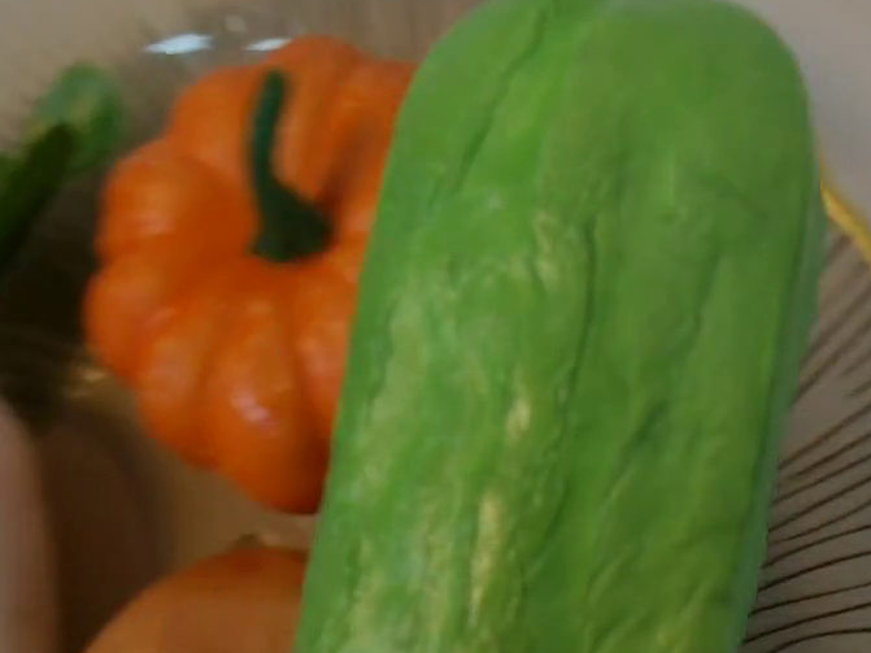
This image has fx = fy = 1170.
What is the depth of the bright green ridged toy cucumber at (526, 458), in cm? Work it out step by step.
Actual size ~ 3.8 cm
Opposite edges: (336, 423), (768, 503)
Size in the image = sqrt((768 - 336)**2 + (503 - 423)**2) = 439 px
Depth = focal length * actual size / size in the image = 1170 * 3.8 / 439 = 10.1 cm
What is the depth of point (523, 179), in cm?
9.3
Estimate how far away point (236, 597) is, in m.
0.182
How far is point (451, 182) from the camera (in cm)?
9.6
